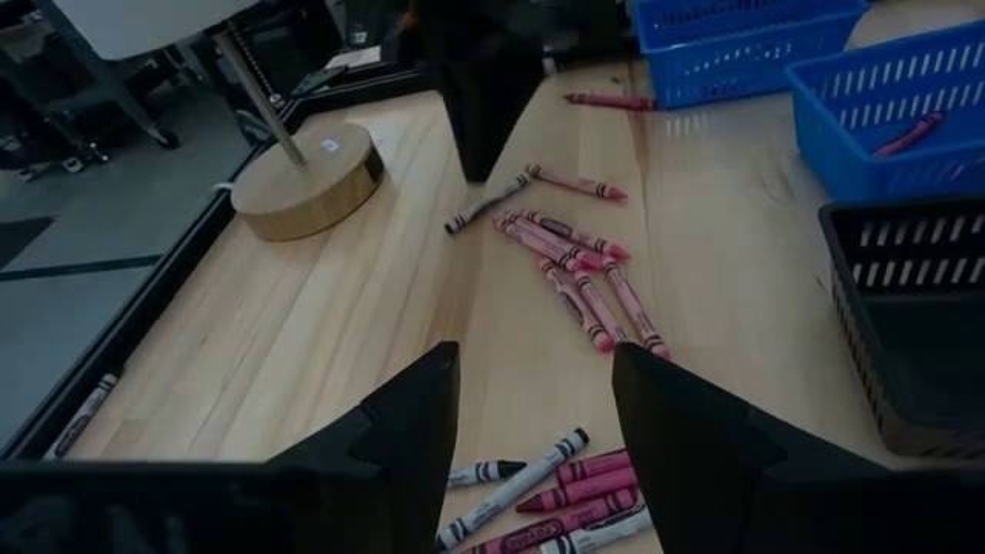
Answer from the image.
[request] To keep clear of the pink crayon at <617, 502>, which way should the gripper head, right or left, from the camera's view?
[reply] left
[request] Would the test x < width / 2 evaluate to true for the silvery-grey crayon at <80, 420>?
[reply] yes
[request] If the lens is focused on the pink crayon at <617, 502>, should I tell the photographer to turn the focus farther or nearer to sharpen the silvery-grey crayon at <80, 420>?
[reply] farther
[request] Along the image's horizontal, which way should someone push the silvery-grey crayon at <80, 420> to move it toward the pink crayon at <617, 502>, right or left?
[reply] right
